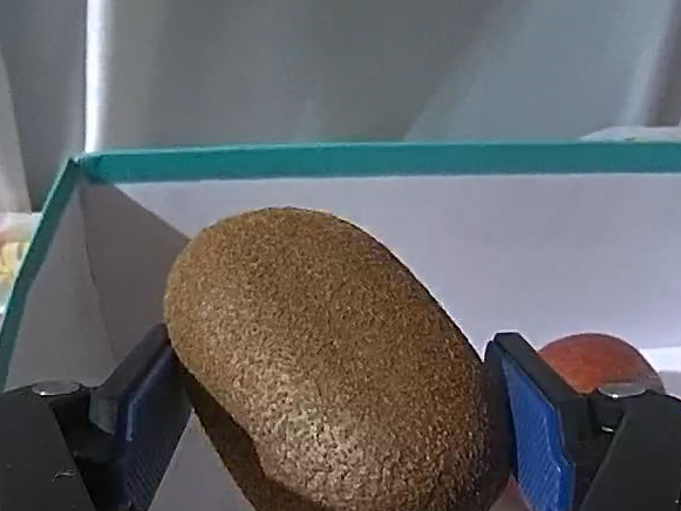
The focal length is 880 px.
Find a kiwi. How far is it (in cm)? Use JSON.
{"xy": [347, 408], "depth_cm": 11.2}
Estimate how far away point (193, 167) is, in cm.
29.9
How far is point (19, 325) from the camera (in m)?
0.239
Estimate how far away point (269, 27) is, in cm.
41.0
